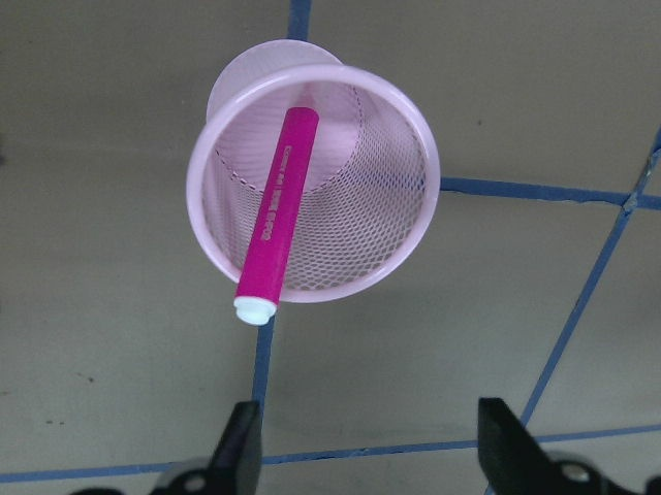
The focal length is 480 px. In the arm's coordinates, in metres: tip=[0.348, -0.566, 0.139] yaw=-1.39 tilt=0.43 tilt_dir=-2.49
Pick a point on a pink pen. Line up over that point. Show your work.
Pink pen: pixel (262, 275)
Where the gripper would land: (300, 231)
Offset right in the picture ≈ -0.028 m
Offset up in the picture ≈ 0.039 m (measured parallel to the ground, though from here the point appears below the landing spot)
Picture right, in the arm's axes = (cos(yaw), sin(yaw)) = (cos(-1.39), sin(-1.39)) = (0.180, -0.984)
Picture up, in the arm's axes = (-sin(yaw), cos(yaw)) = (0.984, 0.180)
Move = offset right × picture right + offset up × picture up = -0.028 × (0.180, -0.984) + 0.039 × (0.984, 0.180) = (0.033, 0.035) m
New position = tip + move = (0.348, -0.566) + (0.033, 0.035) = (0.381, -0.531) m
Length of the move = √(0.033² + 0.035²) = 0.048 m
Lined up to begin with (within 0.02 m)? 0.048 ≥ 0.02, so no
